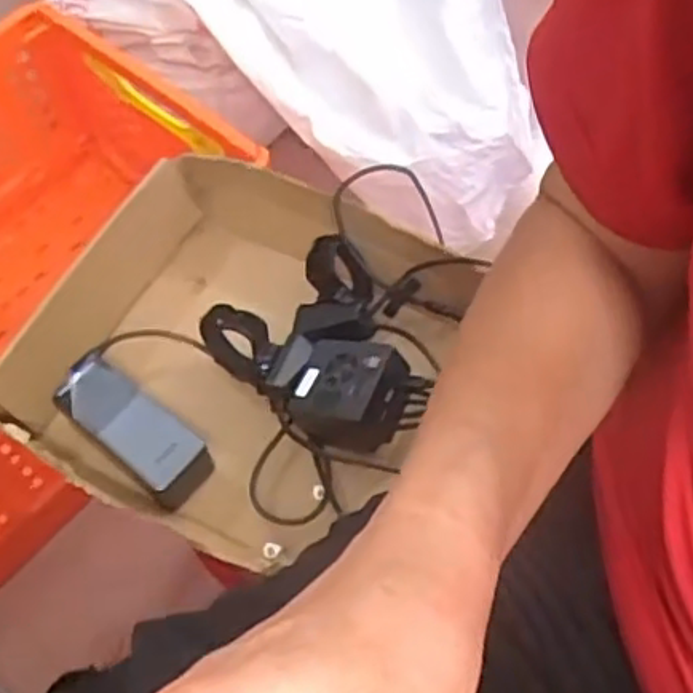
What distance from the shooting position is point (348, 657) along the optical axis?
8.12 inches

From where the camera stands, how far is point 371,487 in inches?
27.81

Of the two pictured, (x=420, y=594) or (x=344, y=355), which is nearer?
(x=420, y=594)

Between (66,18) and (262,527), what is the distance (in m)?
0.752

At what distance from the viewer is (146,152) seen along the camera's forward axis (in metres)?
1.314

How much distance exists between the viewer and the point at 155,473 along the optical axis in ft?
2.297

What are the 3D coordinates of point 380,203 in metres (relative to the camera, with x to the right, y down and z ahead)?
(0.042, -0.173, 1.087)

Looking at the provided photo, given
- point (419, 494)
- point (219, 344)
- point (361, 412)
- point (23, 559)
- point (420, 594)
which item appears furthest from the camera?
point (23, 559)

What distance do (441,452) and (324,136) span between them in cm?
88.5

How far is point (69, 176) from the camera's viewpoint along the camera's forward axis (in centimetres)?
128.5

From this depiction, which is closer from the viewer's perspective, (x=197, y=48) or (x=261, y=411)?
(x=261, y=411)

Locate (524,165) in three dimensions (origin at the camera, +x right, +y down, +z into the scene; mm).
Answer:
(226, -230, 1129)

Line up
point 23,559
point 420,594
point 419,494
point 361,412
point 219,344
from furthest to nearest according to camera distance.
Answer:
1. point 23,559
2. point 219,344
3. point 361,412
4. point 419,494
5. point 420,594

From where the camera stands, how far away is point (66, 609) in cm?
107.3

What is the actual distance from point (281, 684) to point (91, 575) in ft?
3.139

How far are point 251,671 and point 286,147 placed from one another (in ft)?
3.845

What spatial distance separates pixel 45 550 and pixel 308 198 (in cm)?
54.3

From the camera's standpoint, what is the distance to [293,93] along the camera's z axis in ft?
3.624

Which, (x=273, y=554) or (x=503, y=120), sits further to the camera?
(x=503, y=120)

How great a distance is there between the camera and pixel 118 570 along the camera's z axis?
43.54 inches

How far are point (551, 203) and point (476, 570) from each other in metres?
0.186

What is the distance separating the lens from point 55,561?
107.2 cm

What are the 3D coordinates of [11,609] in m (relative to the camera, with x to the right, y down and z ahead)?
(-0.379, 0.298, 1.043)
